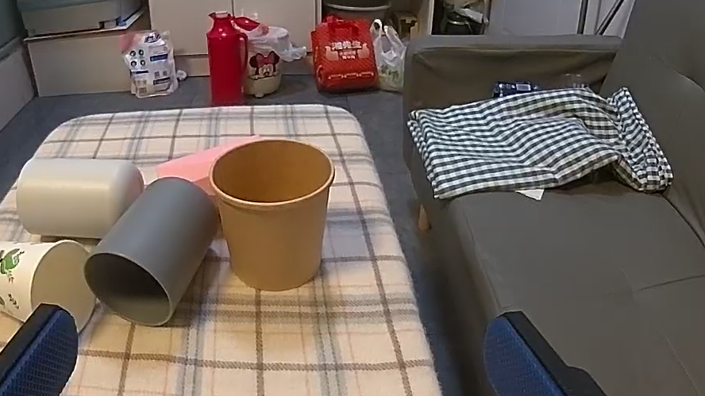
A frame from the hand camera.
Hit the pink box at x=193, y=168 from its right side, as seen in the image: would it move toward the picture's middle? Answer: no
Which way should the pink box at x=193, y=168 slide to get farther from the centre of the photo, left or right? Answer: left
